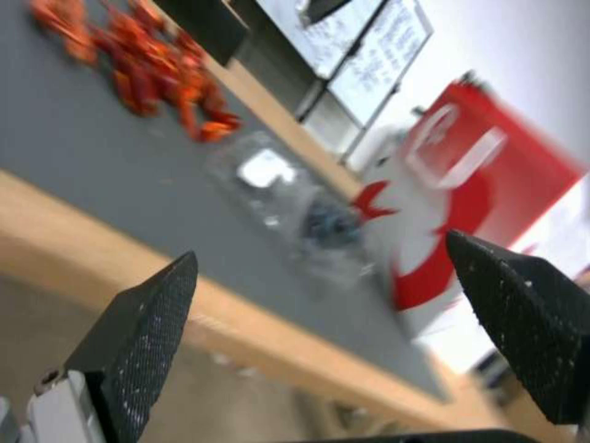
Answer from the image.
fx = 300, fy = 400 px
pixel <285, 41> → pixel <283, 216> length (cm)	265.1
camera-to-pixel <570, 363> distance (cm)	6.6
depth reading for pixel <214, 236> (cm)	26.2
